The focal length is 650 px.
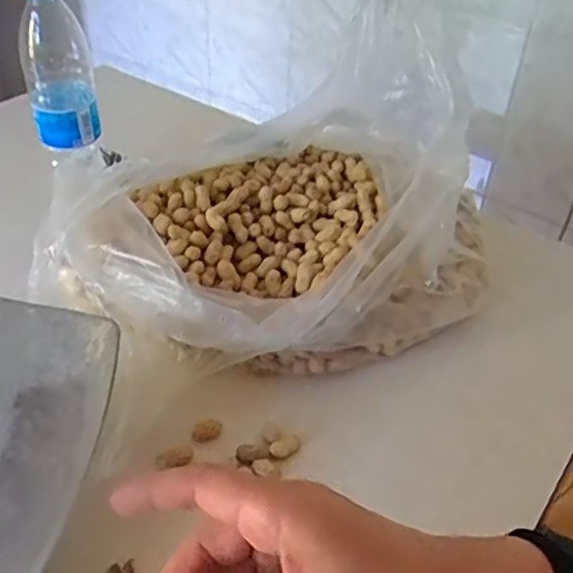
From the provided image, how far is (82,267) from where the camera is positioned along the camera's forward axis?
18.72 inches

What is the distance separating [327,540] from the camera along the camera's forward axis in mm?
256

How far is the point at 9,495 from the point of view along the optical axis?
0.389m

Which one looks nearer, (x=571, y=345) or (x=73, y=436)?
(x=73, y=436)

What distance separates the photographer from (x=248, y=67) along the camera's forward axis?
1.257 meters

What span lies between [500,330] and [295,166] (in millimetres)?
230

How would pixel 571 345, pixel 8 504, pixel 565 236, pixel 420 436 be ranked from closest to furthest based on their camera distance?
pixel 8 504, pixel 420 436, pixel 571 345, pixel 565 236

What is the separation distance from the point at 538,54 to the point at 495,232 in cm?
50.0

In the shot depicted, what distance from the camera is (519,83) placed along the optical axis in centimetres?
100.4

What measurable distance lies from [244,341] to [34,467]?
15.3 cm

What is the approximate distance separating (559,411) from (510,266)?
13.1 cm

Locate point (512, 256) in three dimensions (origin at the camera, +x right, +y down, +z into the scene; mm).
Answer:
(199, -26, 570)

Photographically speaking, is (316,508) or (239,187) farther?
(239,187)

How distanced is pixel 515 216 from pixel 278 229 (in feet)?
2.242

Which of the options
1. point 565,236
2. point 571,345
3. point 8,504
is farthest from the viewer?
point 565,236

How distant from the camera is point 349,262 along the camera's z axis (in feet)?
1.643

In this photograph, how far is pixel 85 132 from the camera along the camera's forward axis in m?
0.613

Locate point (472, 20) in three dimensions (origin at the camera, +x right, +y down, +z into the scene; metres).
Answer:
(0.282, -0.402, 0.967)

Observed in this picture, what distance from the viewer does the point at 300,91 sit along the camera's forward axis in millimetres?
1218

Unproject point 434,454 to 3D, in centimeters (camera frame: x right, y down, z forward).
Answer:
(10.3, 11.7, 45.6)

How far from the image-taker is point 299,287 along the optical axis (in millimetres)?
500

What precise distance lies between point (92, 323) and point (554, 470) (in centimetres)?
33.1

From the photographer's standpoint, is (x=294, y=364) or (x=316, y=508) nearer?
(x=316, y=508)
